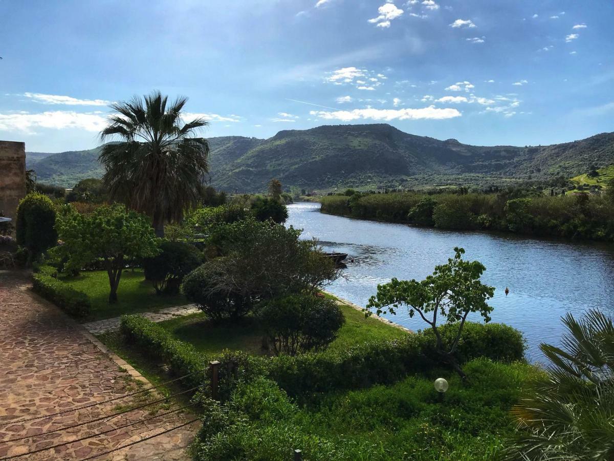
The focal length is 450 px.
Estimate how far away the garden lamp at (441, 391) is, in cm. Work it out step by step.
Edges: (435, 379), (443, 400)
Actual size ~ 36.2 cm
Size in the image = sqrt((443 - 435)**2 + (400 - 379)**2) = 22 px
Distance from the camera = focal length * actual size / size in the image = 450 * 36.2 / 22 = 740.5 cm
